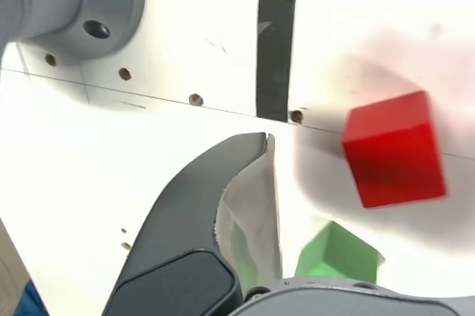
Edge to edge, how wide is the red cube at column 396, row 148?
1.6 inches
For this image, determine the depth of the green cube at column 340, row 257.
8.7 inches
